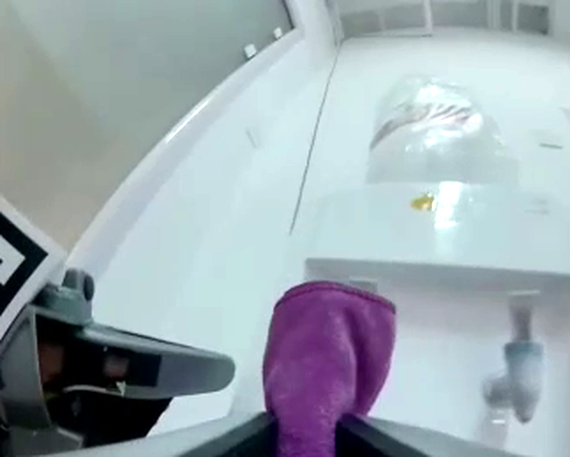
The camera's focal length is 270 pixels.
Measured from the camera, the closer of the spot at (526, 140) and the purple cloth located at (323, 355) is the purple cloth located at (323, 355).
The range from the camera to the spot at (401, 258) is 21 cm.
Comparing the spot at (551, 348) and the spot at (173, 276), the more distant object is the spot at (173, 276).
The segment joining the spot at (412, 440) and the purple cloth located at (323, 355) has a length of 5 cm.
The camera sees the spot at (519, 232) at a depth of 18 cm.
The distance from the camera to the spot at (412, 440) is 6 cm.
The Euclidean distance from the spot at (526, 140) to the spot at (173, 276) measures 111 cm.
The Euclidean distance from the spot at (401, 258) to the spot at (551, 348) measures 15 cm.
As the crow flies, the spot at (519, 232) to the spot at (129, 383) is 31 cm.
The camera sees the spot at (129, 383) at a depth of 12 cm.
